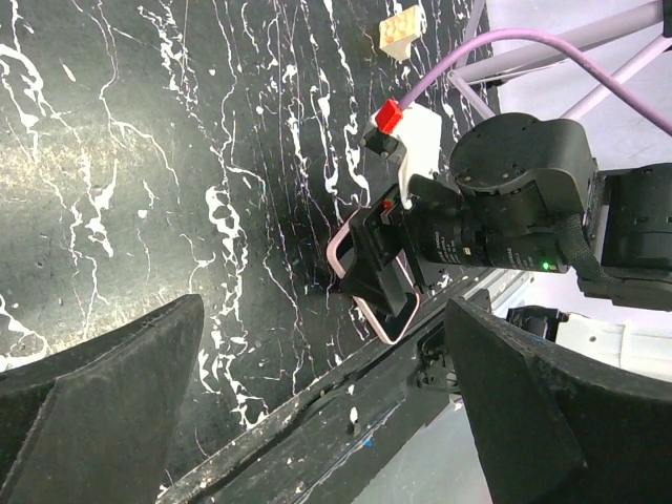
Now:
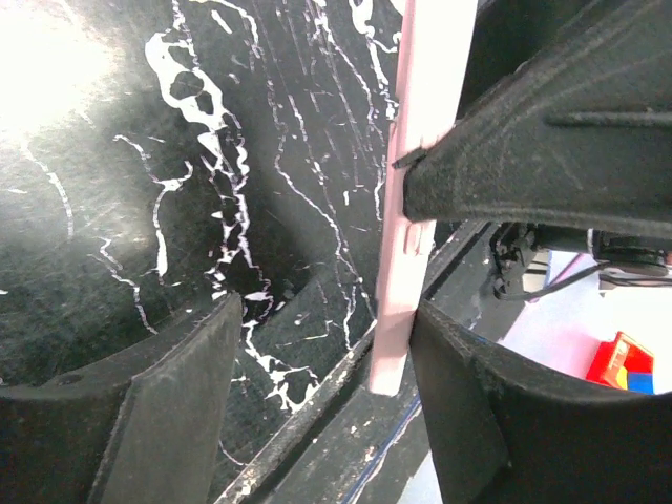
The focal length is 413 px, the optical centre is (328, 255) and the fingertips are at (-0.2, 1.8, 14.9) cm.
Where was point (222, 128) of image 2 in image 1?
[236, 237]
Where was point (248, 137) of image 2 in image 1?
[250, 244]
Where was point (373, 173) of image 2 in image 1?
[326, 277]
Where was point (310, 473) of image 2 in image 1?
[251, 485]
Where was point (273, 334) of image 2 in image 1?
[243, 368]
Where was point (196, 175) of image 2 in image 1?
[217, 261]
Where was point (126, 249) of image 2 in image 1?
[172, 294]
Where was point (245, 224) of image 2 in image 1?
[239, 293]
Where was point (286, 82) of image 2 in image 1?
[278, 216]
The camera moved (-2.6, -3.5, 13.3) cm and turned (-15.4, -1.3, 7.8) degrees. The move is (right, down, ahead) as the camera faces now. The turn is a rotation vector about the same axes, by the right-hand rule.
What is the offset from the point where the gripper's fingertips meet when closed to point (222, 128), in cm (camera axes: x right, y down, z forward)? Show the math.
Match in image 1: (236, 237)
Lens distortion: small, but there's too little parallax to triangulate reliably
Depth ≈ 19.0 cm
Right of the camera = (x − centre x) × depth / focal length = (222 − 328) × 19.0 / 413 = -4.9 cm
Down from the camera = (y − centre y) × depth / focal length = (128 − 255) × 19.0 / 413 = -5.8 cm
From the fingertips = (right, down, depth) − fingertips = (-4.9, -5.8, 19.0) − (-0.2, 1.8, 14.9) = (-4.7, -7.6, 4.1) cm
Would closing now pinch that exact spot? no
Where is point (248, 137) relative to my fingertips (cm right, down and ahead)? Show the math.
Match in image 1: (250, 244)
Lens distortion: small
Without the rotation = (250, 244) rotated by (15.4, 1.3, -7.8) degrees = (248, 141)
Disparity in y = 141 − 137 = 4 px, too small to triangulate
Depth ≈ 20.0 cm
Right of the camera = (x − centre x) × depth / focal length = (248 − 328) × 20.0 / 413 = -3.9 cm
Down from the camera = (y − centre y) × depth / focal length = (137 − 255) × 20.0 / 413 = -5.7 cm
From the fingertips = (right, down, depth) − fingertips = (-3.9, -5.7, 20.0) − (-0.2, 1.8, 14.9) = (-3.7, -7.5, 5.1) cm
Would closing now pinch that exact spot? no
